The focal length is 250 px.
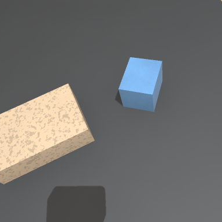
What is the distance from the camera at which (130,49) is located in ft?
1.007

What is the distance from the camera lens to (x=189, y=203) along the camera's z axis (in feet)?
0.675

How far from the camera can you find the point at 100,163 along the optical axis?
0.239m

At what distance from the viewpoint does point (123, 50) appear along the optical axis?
308 millimetres

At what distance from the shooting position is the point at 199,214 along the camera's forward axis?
20.0 centimetres

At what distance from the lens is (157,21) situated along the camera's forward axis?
32.3 cm

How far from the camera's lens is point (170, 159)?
22.8cm

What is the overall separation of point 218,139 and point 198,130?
1.9cm

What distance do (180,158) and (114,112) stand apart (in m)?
0.082

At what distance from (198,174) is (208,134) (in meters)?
0.040

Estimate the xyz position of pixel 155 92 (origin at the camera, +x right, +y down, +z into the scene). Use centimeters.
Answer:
(4.3, -1.8, 24.2)

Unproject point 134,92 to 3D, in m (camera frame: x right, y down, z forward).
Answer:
(0.023, -0.018, 0.236)

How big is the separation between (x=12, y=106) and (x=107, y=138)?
4.81 inches

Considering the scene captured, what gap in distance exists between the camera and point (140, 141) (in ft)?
0.794

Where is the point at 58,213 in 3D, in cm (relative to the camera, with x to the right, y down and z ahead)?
(-4.6, 9.0, 22.2)

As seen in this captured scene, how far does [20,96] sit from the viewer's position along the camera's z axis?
30.0 cm
